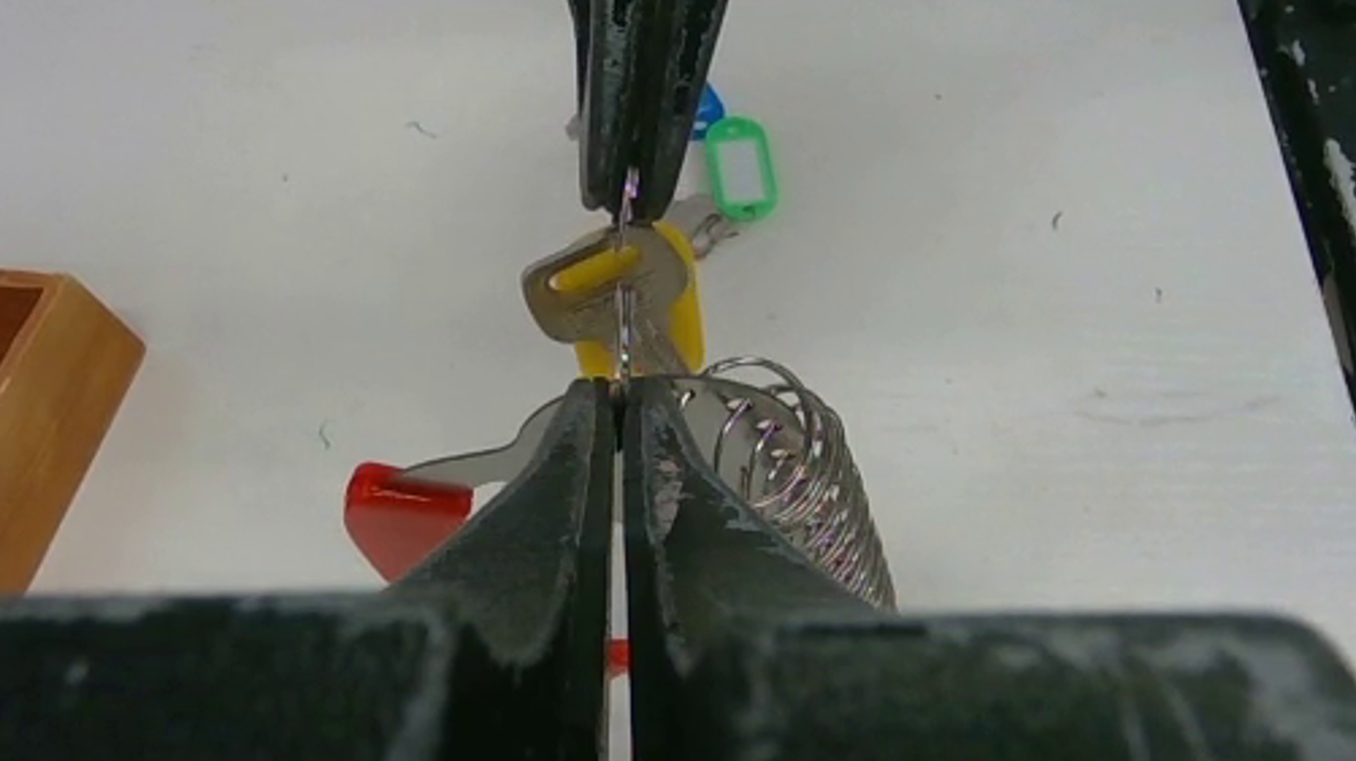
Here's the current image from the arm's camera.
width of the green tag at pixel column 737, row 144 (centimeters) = 2.3
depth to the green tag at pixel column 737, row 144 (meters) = 0.379
